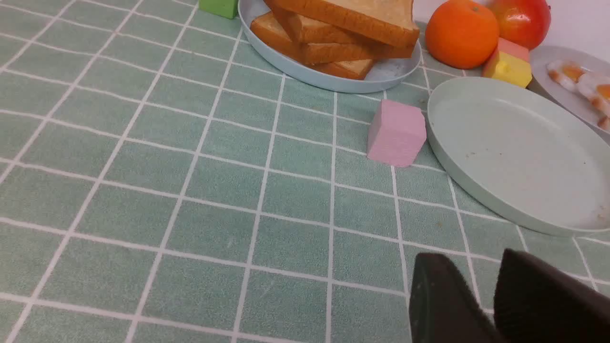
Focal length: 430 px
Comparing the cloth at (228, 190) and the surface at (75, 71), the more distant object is the surface at (75, 71).
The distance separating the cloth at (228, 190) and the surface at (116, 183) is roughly 0.067m.
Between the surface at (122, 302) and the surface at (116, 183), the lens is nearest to the surface at (122, 302).
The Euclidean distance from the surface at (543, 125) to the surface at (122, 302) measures 0.411m.
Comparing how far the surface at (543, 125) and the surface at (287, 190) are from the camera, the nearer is the surface at (287, 190).
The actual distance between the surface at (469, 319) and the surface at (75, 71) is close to 0.334m.
